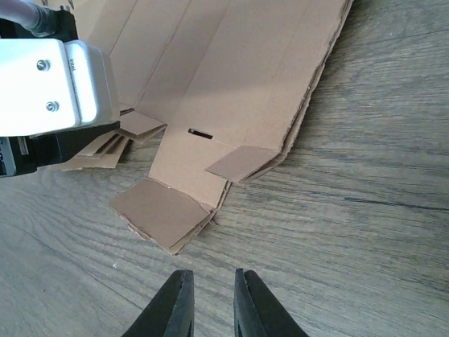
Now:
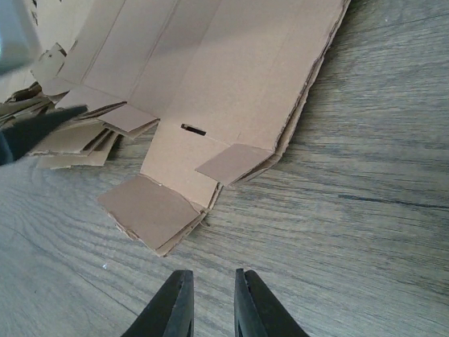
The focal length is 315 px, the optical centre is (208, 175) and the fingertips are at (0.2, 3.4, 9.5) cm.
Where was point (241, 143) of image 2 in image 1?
[248, 145]
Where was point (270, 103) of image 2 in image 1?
[275, 107]
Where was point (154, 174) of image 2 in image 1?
[163, 178]
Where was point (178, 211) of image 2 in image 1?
[188, 212]
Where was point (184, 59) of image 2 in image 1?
[189, 70]
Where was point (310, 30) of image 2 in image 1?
[310, 39]
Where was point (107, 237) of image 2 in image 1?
[117, 237]
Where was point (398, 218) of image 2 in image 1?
[402, 219]
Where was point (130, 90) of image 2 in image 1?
[137, 98]
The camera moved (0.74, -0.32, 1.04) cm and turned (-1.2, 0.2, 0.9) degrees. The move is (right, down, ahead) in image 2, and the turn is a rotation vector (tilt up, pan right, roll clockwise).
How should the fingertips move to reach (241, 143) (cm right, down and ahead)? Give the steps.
In image 1: (248, 145)
Lens distortion: small
Without the rotation = (248, 145) rotated by (1.2, -0.2, -0.9) degrees = (246, 138)
Shift in x = 246 - 241 = 5 px, too small to triangulate
Depth by eye ≈ 23.0 cm
Right of the camera = (x - centre x) × depth / focal length = (241 - 208) × 23.0 / 315 = 2.4 cm
Down from the camera = (y - centre y) × depth / focal length = (143 - 175) × 23.0 / 315 = -2.3 cm
From the fingertips = (right, down, depth) - fingertips = (2.4, -2.3, 23.0) - (0.2, 3.4, 9.5) = (2.2, -5.7, 13.5) cm
Is that point where the fingertips would close? no
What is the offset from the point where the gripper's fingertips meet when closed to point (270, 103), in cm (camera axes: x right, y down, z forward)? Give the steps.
In image 1: (275, 107)
Lens distortion: small
Without the rotation = (275, 107) rotated by (1.2, -0.2, -0.9) degrees = (273, 99)
Shift in y = 99 - 103 = -4 px, too small to triangulate
Depth by eye ≈ 22.2 cm
Right of the camera = (x - centre x) × depth / focal length = (270 - 208) × 22.2 / 315 = 4.4 cm
Down from the camera = (y - centre y) × depth / focal length = (103 - 175) × 22.2 / 315 = -5.1 cm
From the fingertips = (right, down, depth) - fingertips = (4.4, -5.1, 22.2) - (0.2, 3.4, 9.5) = (4.2, -8.5, 12.7) cm
Is that point where the fingertips would close? no
